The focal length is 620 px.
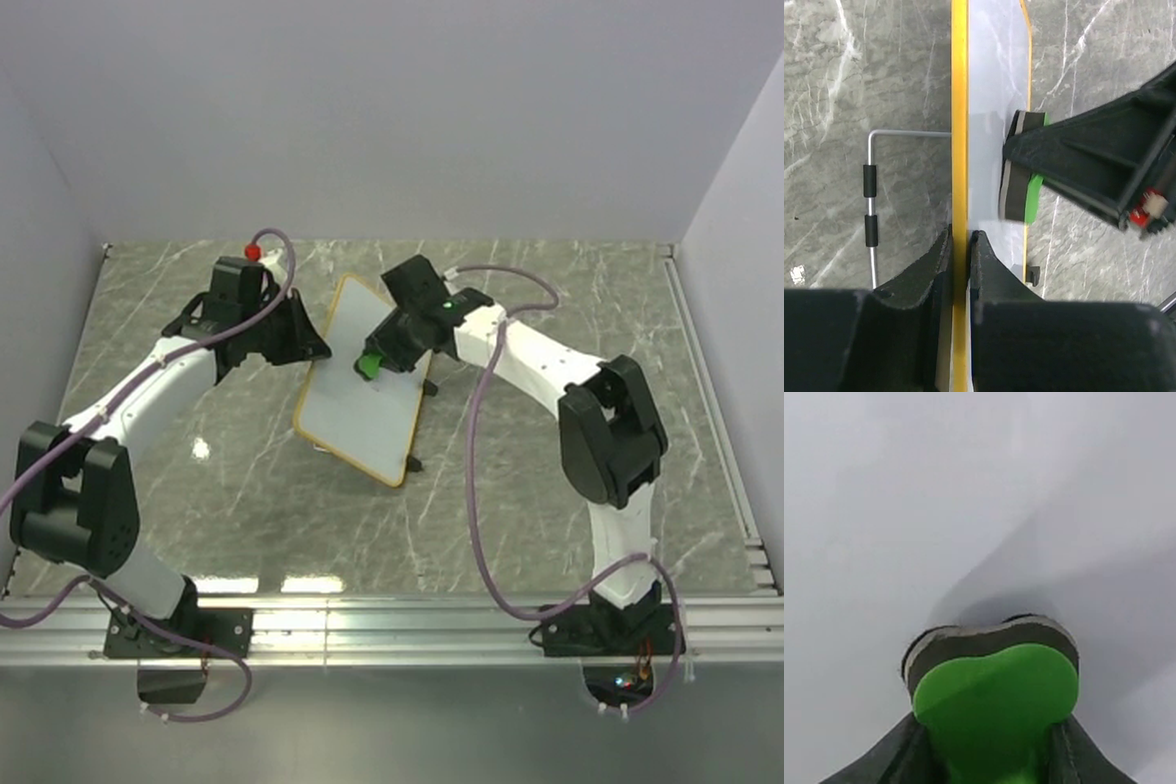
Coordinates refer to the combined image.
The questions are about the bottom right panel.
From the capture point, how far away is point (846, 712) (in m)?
0.145

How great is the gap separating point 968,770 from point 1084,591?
0.055 m

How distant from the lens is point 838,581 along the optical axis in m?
0.136

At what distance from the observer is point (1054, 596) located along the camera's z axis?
14.0 centimetres

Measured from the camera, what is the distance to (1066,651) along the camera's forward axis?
0.413ft

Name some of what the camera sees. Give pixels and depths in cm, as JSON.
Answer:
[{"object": "green eraser", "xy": [990, 689], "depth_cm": 12.0}]

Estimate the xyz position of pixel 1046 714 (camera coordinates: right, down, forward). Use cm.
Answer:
(1.3, 2.5, 12.2)

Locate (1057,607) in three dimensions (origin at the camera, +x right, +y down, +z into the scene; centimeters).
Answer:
(1.8, 0.5, 14.1)

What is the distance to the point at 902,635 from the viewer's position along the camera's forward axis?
0.141 metres

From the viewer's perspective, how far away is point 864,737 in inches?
5.82

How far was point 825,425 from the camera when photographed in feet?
0.419

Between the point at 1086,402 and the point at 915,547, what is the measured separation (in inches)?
1.84

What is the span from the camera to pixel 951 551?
5.35 inches

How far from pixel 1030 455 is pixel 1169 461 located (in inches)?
1.18

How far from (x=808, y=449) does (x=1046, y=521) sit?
5.1 cm

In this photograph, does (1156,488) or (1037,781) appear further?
(1156,488)

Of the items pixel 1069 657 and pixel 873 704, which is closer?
pixel 1069 657
